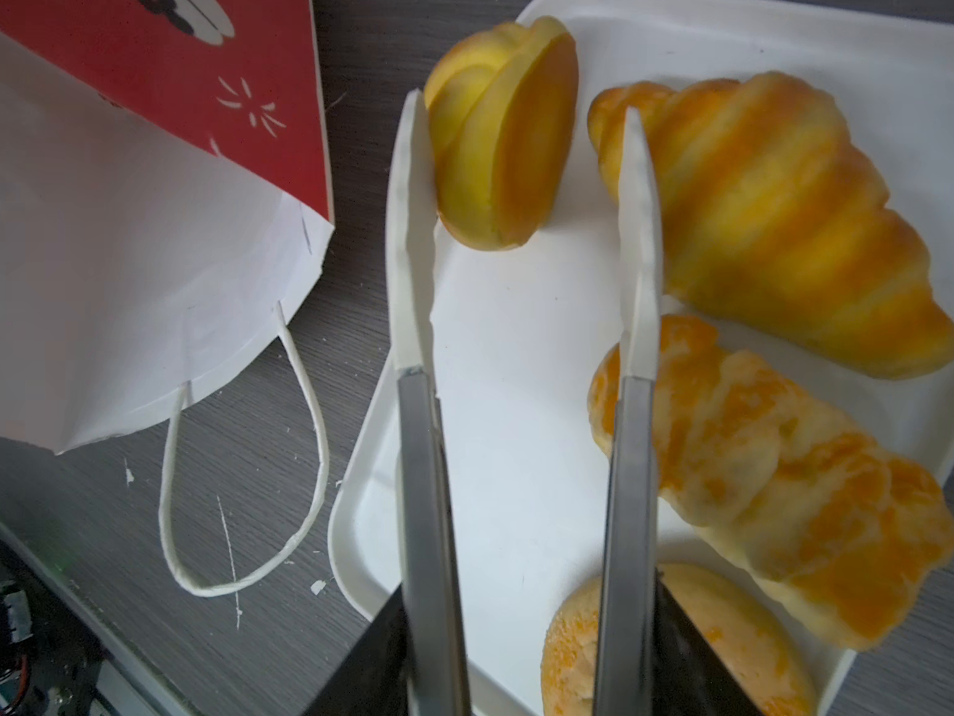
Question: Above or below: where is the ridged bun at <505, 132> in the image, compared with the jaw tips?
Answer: In the image, the ridged bun at <505, 132> is above the jaw tips.

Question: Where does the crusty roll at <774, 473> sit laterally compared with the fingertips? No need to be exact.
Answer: 3 inches to the right to line up with the crusty roll at <774, 473>.

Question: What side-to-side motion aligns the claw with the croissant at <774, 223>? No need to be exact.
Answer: Close to 3 inches to the right.

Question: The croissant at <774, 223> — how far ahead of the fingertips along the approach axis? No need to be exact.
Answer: 3 inches.

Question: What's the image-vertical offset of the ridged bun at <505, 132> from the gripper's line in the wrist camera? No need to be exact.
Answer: Roughly 3 inches up.

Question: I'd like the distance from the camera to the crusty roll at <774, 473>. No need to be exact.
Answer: Close to 5 inches.

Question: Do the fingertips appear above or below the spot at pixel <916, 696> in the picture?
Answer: In the picture, the fingertips are above the spot at pixel <916, 696>.

